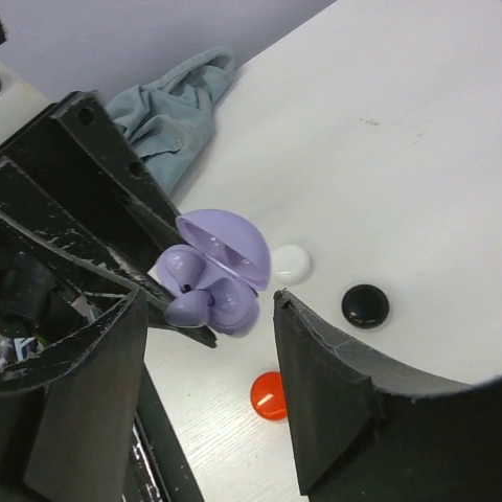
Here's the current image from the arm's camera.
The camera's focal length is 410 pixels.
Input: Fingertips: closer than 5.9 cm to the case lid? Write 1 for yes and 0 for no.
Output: 1
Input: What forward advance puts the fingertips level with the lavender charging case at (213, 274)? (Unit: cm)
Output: That'd be 1.4 cm.
